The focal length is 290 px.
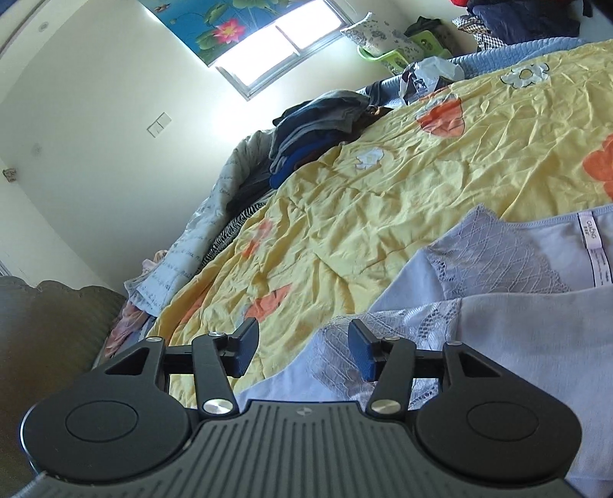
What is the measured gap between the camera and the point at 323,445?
0.045 m

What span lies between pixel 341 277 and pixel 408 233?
0.081 metres

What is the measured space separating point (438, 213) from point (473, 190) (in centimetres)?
4.7

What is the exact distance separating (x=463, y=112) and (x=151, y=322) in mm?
1062

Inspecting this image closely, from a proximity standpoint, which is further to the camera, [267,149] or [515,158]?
[267,149]

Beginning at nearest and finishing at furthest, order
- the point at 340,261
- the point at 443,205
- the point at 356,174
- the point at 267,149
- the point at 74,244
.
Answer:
the point at 443,205
the point at 340,261
the point at 356,174
the point at 267,149
the point at 74,244

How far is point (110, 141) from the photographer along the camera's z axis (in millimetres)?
1601

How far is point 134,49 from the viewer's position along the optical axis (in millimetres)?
1399

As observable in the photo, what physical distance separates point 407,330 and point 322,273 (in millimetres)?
144

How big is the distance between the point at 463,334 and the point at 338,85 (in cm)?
223.0

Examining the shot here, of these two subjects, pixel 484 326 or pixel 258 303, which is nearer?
pixel 484 326

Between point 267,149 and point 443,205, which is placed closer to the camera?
point 443,205

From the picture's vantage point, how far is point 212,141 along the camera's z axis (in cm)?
183.2

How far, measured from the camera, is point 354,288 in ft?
0.856

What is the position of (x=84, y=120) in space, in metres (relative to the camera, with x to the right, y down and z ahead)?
(-1.613, -1.007, 1.470)

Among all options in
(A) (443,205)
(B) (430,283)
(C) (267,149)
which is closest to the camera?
(B) (430,283)

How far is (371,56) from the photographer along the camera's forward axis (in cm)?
160.4

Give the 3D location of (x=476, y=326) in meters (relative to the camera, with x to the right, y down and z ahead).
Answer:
(0.103, 0.042, 0.144)

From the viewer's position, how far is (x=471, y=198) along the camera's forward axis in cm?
21.8

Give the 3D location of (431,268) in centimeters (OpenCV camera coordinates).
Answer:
(9.5, 0.9, 19.6)

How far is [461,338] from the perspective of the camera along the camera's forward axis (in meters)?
0.146

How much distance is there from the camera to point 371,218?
1.046ft

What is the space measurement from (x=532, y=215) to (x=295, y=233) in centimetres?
33.2
